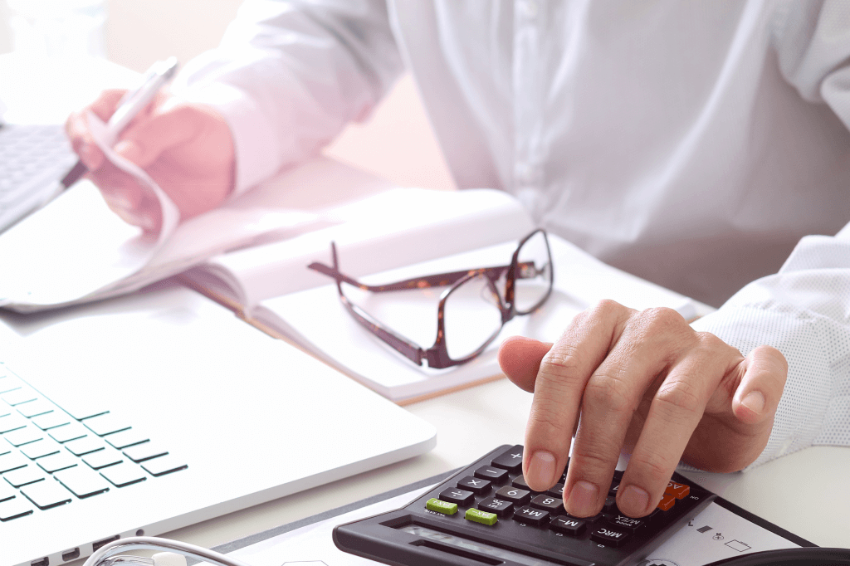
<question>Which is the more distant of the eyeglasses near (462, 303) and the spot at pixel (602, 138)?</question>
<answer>The more distant is the spot at pixel (602, 138).</answer>
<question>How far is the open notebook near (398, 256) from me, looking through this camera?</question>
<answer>775 mm or so.</answer>
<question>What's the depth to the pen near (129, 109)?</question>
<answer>Looks like 820 mm.</answer>
